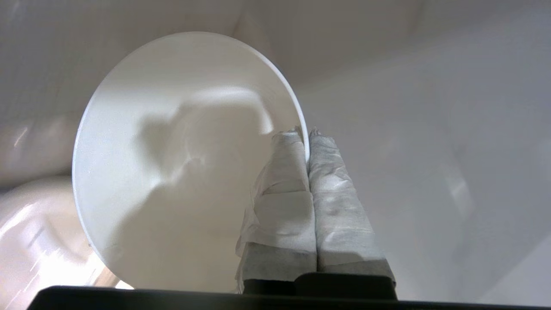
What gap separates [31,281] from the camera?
0.396 m

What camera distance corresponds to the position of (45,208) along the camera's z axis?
0.423 m

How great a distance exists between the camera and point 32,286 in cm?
39.4

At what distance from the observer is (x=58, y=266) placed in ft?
1.343

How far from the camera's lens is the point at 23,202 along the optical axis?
0.415 m

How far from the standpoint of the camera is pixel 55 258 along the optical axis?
1.349 feet

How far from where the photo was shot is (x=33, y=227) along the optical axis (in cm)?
41.3
